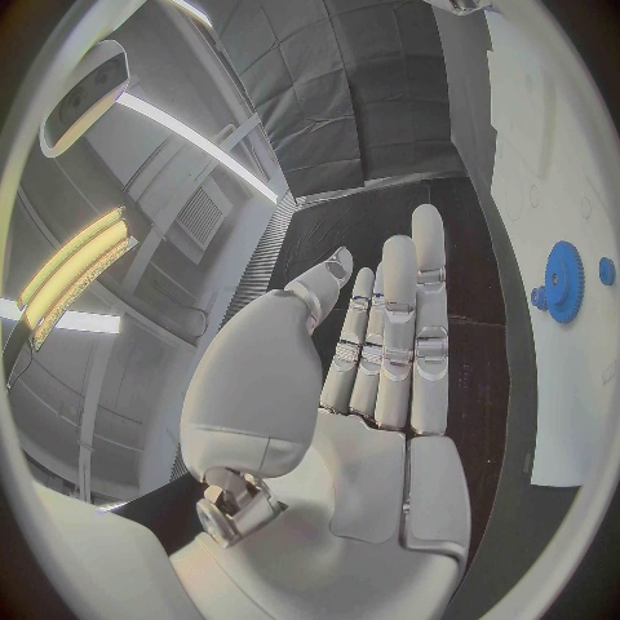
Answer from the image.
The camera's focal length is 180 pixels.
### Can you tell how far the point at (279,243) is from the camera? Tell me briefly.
Approximately 128 cm.

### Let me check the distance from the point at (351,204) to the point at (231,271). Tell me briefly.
122 cm

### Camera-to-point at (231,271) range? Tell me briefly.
Approximately 162 cm.

